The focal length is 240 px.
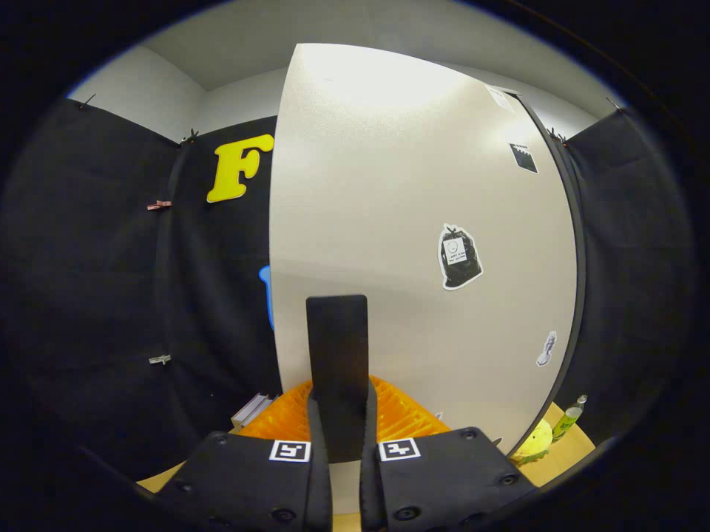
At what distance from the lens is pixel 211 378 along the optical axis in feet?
2.287

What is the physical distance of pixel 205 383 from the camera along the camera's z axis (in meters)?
0.690

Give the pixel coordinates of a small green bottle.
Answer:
[569, 417]

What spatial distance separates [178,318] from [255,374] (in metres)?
0.376

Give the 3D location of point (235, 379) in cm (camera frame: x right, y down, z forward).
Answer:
(-42.7, 46.6, 70.5)

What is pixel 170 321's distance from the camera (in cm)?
70.1

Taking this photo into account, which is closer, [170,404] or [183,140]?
[170,404]

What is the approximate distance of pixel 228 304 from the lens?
0.732m

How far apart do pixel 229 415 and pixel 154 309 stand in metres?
0.559

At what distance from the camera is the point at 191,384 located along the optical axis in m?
0.667

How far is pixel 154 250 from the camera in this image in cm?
69.9

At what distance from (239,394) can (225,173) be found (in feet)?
3.194

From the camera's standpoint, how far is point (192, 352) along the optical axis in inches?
27.41

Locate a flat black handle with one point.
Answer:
(337,333)

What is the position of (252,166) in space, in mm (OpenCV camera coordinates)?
(-381, -436, 787)

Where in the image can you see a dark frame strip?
(581, 244)

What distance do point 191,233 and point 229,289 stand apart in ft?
0.993

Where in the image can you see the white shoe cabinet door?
[398, 222]

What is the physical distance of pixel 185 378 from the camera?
2.162 ft

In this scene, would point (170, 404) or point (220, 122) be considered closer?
point (170, 404)
